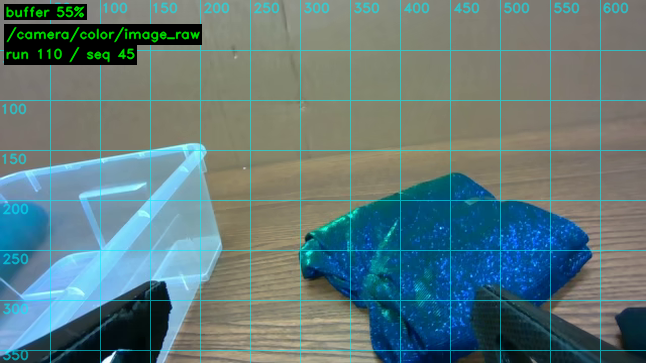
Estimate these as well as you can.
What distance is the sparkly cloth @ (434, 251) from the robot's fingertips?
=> roughly 221 millimeters
